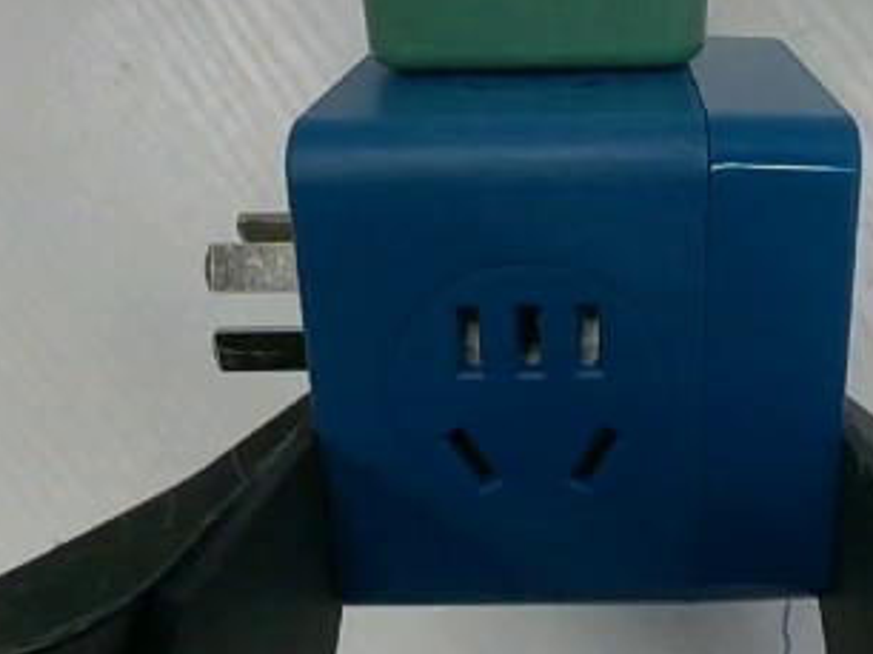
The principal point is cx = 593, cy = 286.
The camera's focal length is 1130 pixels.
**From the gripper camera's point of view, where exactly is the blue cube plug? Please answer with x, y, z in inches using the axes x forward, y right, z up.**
[4.5, -0.1, 0.0]

